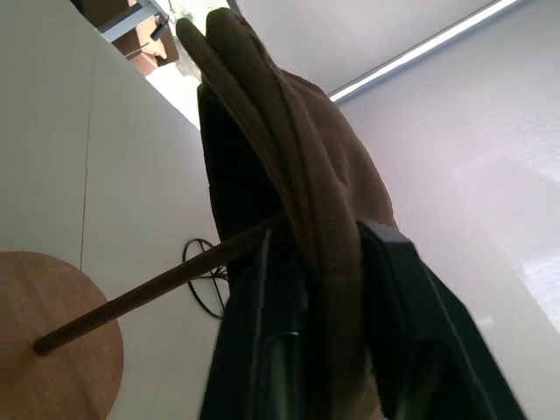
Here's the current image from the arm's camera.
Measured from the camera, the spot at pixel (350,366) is 7 centimetres away.
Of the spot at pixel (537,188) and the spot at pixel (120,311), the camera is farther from the spot at pixel (537,188).
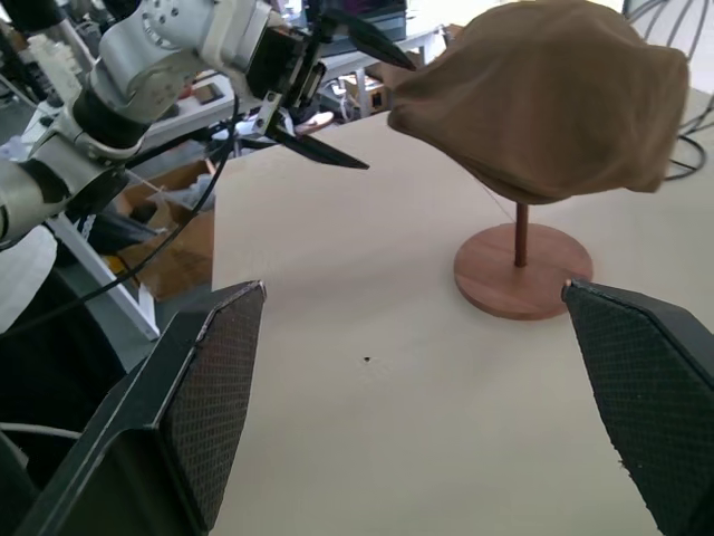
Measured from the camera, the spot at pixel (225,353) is 8 centimetres away.
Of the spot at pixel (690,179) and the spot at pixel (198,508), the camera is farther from the spot at pixel (690,179).
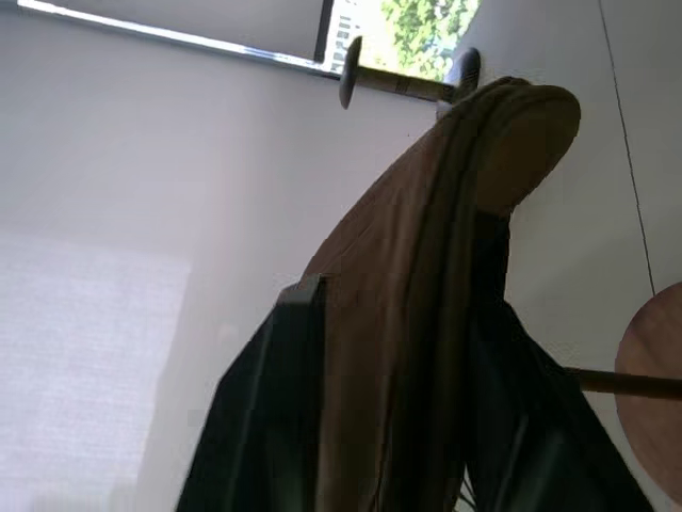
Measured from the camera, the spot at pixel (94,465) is 62 centimetres away.
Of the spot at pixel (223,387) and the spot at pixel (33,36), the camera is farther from the spot at pixel (33,36).
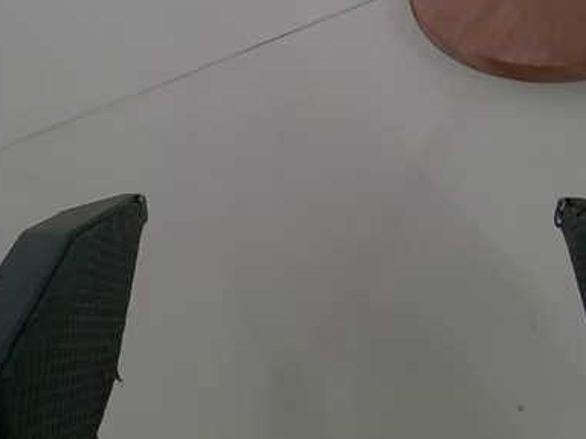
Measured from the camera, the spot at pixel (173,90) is 33 centimetres away.
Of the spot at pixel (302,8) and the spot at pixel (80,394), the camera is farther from the spot at pixel (302,8).
